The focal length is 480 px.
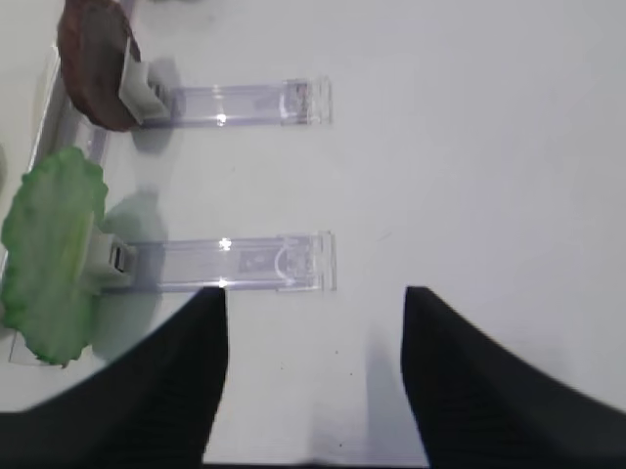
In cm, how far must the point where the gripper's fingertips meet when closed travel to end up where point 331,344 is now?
17.1

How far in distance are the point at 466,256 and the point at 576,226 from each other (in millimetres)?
74

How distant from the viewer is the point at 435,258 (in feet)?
0.995

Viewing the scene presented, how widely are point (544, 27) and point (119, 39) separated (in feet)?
1.024

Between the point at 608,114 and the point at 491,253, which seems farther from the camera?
the point at 608,114

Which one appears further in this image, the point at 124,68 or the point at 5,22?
the point at 5,22

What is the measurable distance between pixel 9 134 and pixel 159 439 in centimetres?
36.5

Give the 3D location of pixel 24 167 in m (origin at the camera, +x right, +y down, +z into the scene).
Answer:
(-0.210, -0.037, 0.348)

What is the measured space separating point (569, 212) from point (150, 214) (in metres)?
0.278

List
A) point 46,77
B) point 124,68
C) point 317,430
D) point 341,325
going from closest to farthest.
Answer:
1. point 317,430
2. point 341,325
3. point 124,68
4. point 46,77

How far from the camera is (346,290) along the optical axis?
298 millimetres

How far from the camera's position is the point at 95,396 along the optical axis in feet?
0.233

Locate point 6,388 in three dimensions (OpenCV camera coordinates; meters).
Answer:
(-0.183, 0.100, 0.285)

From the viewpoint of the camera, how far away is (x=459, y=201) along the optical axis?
1.043 ft

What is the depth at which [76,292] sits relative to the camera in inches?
10.25

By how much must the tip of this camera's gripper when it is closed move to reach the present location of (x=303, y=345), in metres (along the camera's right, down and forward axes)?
(-0.007, 0.051, 0.164)

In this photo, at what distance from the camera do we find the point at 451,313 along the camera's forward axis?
0.100 meters

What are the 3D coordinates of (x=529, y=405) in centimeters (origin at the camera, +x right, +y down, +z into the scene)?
(3.0, 2.6, 6.8)

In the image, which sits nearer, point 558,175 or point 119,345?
point 119,345

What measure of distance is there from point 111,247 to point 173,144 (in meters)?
0.102

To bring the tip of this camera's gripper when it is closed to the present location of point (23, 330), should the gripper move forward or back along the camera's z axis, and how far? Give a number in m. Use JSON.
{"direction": "forward", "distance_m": 0.096}

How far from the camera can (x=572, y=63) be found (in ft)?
1.170

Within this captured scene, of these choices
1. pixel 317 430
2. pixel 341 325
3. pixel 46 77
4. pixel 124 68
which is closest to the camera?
pixel 317 430

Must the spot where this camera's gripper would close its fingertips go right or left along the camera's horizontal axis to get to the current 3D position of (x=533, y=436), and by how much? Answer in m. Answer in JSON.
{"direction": "right", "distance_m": 0.027}

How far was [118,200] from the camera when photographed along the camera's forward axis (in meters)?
0.333

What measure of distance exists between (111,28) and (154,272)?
161 mm

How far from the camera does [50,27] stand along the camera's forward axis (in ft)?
1.313
